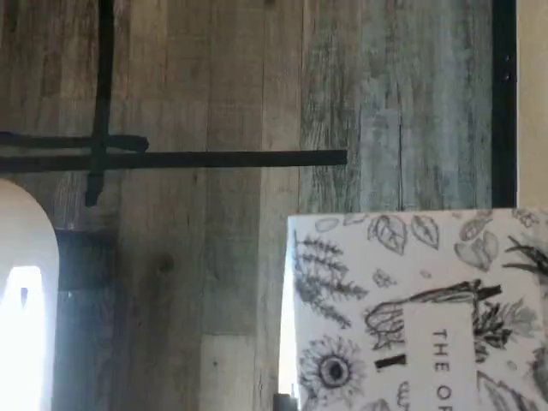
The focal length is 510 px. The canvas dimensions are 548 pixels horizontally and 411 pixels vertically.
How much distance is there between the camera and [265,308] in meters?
0.600

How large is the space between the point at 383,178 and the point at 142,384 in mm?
367

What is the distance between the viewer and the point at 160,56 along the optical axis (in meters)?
0.634

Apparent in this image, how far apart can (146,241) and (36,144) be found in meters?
0.180

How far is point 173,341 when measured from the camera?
600 mm

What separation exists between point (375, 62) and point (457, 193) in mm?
185

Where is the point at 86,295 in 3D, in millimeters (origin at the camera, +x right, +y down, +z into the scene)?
(-229, 95, 609)

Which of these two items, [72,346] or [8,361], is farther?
[72,346]

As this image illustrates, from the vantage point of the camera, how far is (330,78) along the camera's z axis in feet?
2.043

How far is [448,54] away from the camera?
62.1 centimetres

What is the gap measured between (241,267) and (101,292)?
0.166 metres

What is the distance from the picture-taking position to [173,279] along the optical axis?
1.993 feet

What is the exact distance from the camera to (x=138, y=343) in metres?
0.602

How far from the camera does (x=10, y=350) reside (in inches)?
12.34

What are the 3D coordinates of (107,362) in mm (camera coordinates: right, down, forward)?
(-201, 171, 601)

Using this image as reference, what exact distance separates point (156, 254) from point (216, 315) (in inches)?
3.98

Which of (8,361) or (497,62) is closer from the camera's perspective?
(8,361)

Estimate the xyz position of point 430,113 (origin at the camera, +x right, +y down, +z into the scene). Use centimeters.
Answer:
(17.7, -12.0, 61.5)

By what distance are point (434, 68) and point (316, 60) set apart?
0.141 meters

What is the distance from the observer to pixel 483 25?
623mm
